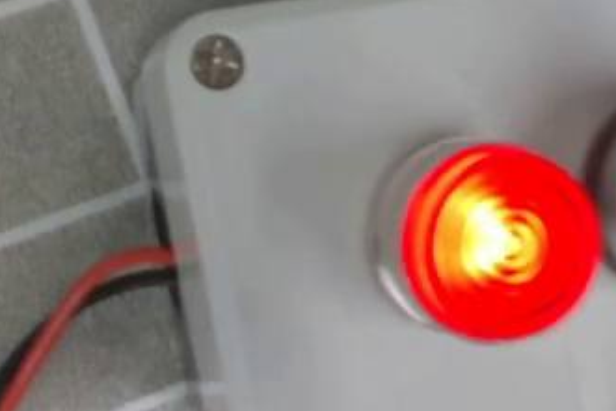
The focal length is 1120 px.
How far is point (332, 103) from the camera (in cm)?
14.5
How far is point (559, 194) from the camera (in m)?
0.14
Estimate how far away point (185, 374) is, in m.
0.21
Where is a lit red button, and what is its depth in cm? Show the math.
Pixel: (495, 240)
Edges: (401, 242), (602, 242)
Size in the image = 602 - 401 = 201 px
Physical size ≈ 2.5 cm
Distance from the camera = focal length × physical size / size in the image = 1120 × 2.5 / 201 = 13.9 cm
